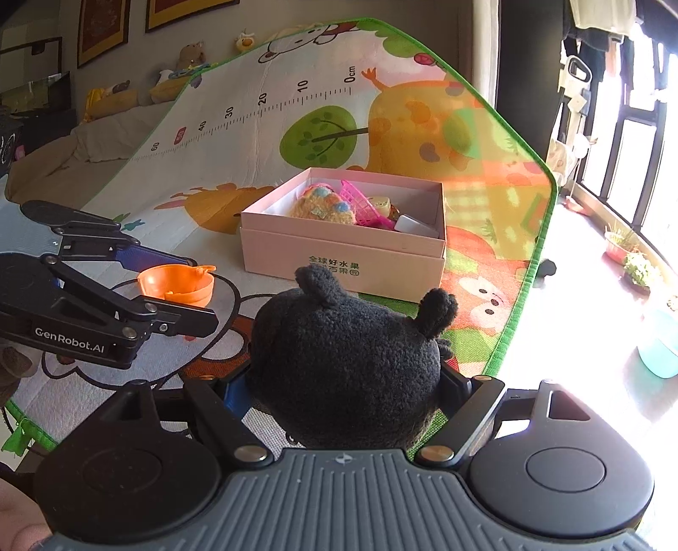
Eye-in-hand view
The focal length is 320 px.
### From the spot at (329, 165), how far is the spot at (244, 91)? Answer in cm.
33 cm

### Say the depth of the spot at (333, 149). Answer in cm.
54 cm

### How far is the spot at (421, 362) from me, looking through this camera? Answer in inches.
4 in

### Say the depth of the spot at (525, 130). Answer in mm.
855 mm

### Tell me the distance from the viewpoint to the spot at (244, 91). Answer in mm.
620 mm

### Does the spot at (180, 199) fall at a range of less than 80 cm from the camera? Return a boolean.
true

